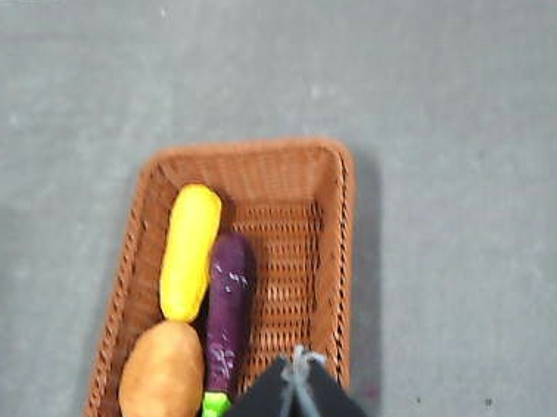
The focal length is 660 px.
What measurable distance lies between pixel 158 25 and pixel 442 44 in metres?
0.342

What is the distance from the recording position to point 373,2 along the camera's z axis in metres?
0.788

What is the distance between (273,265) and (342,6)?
1.182ft

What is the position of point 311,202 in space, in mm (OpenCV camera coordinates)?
(31, -6, 626)

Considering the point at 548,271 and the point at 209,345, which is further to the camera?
the point at 548,271

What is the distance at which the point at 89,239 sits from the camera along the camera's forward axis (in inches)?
25.90

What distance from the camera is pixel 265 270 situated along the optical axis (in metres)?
0.593

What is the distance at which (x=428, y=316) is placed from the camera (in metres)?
0.554

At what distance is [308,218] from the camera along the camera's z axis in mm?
617

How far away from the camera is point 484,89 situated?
68.4cm

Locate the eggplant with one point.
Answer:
(224, 311)

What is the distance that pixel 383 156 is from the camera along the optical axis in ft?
2.154

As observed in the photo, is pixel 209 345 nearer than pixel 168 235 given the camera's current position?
Yes

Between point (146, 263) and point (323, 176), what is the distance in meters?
0.176

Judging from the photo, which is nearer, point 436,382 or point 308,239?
point 436,382

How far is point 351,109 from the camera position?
2.292ft

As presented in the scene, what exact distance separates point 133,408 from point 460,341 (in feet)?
0.865

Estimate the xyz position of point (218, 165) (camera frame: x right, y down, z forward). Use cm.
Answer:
(-5.5, -3.9, 61.5)
